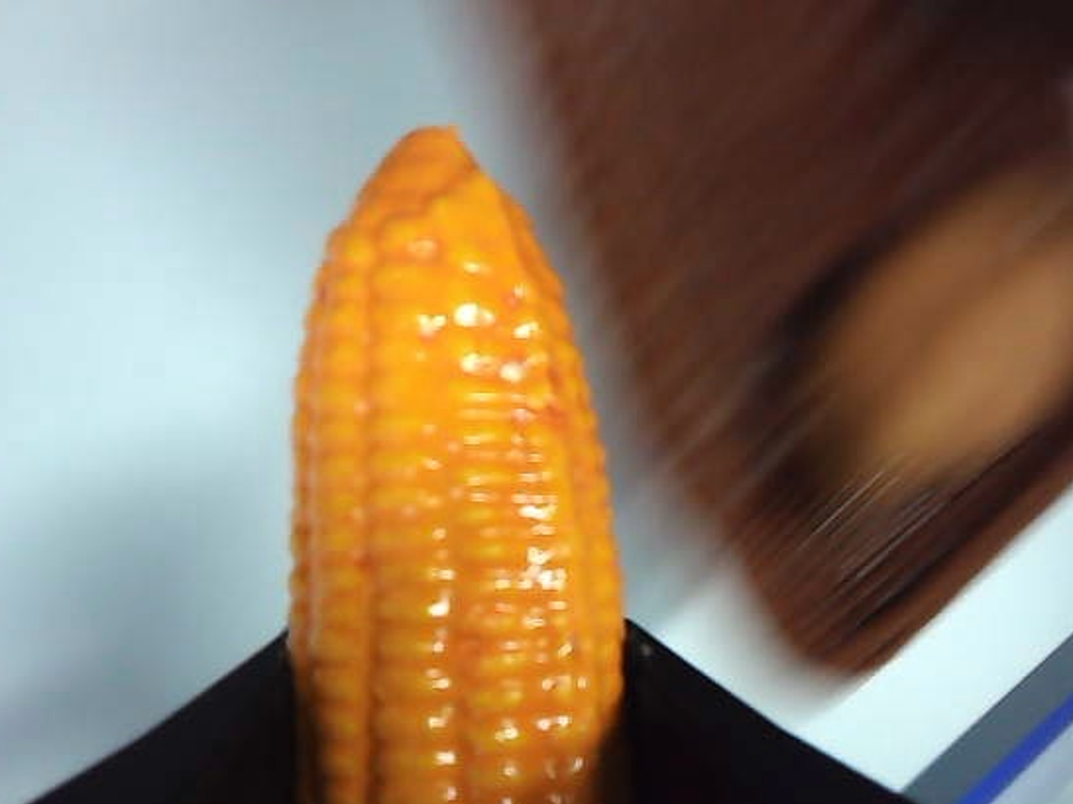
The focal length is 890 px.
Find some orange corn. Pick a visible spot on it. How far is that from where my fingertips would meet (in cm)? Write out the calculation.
Where the fingertips would meet: at (462, 653), depth ≈ 13.3 cm
Orange corn: at (451, 549), depth ≈ 10.2 cm
Ahead = object depth - fingertip depth = 10.2 - 13.3 = -3.1 cm
Right of the fingertips ≈ -0.1 cm
Down from the fingertips ≈ -1.8 cm
Straight-line distance = √(ahead² + right² + down²) = √((-3.1)² + (-0.1)² + (-1.8)²) = 3.6 cm
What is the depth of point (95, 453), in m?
0.32
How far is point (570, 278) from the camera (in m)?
0.36
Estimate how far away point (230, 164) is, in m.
0.37
